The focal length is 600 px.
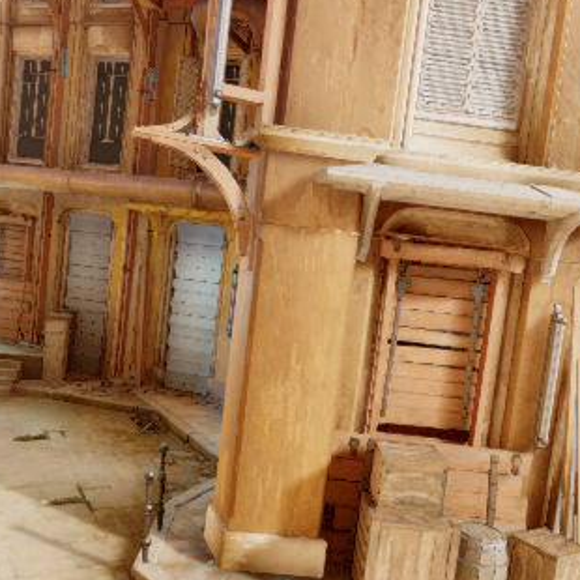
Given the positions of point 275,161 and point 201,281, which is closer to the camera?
point 275,161

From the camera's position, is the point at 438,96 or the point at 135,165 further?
the point at 135,165

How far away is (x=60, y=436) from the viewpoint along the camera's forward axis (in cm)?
1040

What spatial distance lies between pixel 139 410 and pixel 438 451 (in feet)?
25.8

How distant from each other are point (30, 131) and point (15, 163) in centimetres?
92

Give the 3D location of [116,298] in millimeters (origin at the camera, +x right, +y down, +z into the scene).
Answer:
(-4127, 228, 14524)

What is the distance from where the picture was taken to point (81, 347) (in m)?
15.1

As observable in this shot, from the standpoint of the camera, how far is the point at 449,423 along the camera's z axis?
263 inches

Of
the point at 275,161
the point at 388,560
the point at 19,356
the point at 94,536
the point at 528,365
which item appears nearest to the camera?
the point at 388,560

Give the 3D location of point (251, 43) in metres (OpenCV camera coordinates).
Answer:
(-0.82, -5.45, 13.62)

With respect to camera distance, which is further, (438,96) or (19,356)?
(19,356)

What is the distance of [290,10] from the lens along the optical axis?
6303mm

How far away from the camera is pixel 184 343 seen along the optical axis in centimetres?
1422

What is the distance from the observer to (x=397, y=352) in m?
6.64

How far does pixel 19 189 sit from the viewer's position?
50.6 feet

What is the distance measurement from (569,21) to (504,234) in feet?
7.63

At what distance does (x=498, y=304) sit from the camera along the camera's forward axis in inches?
254

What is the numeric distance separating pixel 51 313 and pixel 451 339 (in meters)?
10.5

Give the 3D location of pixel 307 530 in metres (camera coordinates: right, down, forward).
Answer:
(0.20, 2.55, 6.22)

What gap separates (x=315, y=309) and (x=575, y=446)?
3528mm

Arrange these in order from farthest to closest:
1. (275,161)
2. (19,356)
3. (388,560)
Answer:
(19,356)
(275,161)
(388,560)

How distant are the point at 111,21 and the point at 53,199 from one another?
4.49 metres

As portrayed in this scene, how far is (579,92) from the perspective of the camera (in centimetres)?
644
